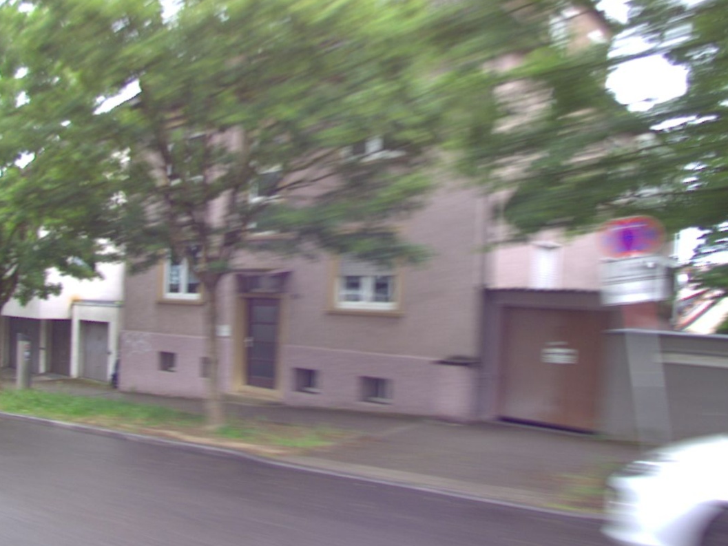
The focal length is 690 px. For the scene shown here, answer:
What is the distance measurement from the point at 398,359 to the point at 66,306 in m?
16.2

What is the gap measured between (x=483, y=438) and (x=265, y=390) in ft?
21.7

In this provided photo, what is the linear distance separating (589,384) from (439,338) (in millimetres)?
2810

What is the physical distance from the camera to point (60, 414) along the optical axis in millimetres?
13641

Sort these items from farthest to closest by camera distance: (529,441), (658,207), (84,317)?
(84,317) → (529,441) → (658,207)

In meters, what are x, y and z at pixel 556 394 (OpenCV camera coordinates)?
(3.34, 2.08, 12.22)

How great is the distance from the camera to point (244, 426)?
38.8 ft

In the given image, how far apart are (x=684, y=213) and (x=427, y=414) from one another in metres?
5.84

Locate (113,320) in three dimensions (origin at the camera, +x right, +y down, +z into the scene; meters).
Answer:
(-8.58, 1.57, 22.83)

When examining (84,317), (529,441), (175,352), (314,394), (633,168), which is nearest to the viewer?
(633,168)

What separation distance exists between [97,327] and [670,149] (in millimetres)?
20786

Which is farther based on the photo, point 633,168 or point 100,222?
point 100,222

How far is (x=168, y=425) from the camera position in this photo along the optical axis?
12.4 metres

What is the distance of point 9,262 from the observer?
650 inches

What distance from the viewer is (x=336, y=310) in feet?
48.1

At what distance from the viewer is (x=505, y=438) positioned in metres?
10.9

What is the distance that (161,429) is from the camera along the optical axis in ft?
38.8

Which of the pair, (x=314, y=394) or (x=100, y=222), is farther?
(x=314, y=394)

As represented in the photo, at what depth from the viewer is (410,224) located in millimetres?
13772

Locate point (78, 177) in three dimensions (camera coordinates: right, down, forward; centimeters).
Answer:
(-520, -168, 1226)

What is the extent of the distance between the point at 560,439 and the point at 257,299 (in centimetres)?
821

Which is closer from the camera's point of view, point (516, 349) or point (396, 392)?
point (516, 349)

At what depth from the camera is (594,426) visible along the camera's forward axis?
38.7ft
